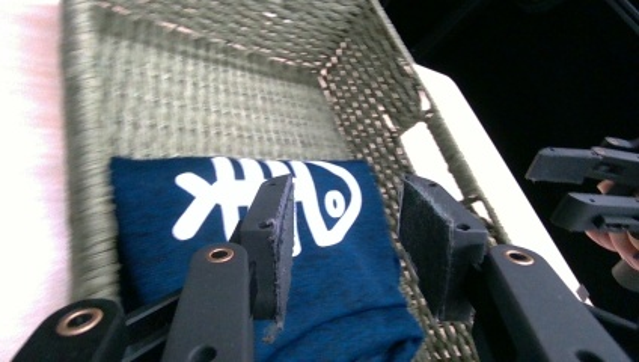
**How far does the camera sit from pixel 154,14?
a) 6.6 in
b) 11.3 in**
b

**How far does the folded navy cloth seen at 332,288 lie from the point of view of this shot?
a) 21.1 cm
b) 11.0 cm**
a

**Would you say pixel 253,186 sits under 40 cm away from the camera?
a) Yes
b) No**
a

